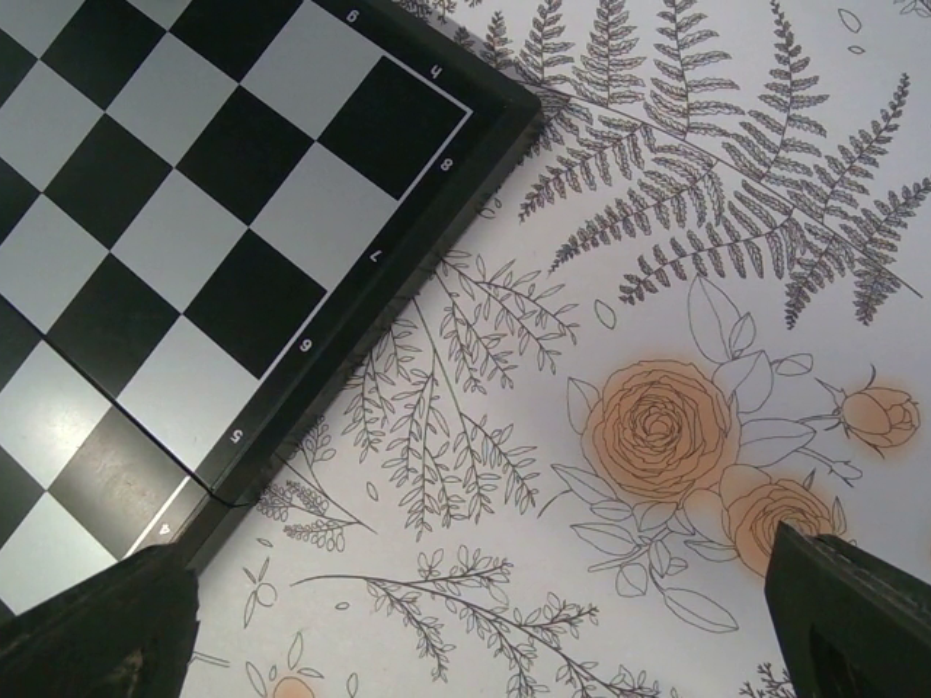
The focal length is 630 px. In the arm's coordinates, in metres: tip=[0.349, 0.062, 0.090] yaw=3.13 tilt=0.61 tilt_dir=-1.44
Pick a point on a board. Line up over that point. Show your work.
Board: pixel (176, 175)
Spot straight below the gripper: (525, 520)
Error right in the picture ≈ -0.101 m
Error up in the picture ≈ 0.101 m
Picture right, in the arm's axes = (cos(yaw), sin(yaw)) = (cos(3.13), sin(3.13)) = (-1.000, 0.012)
Picture up, in the arm's axes = (-sin(yaw), cos(yaw)) = (-0.012, -1.000)
Move = error right · picture right + error up · picture up = -0.101 · (-1.000, 0.012) + 0.101 · (-0.012, -1.000) = (0.100, -0.102) m
Goal = tip + move = (0.349, 0.062) + (0.100, -0.102) = (0.449, -0.040) m
Length of the move = √(0.100² + (-0.102)²) = 0.143 m
Lined up before the move (within 0.02 m)? 0.143 ≥ 0.02, so no
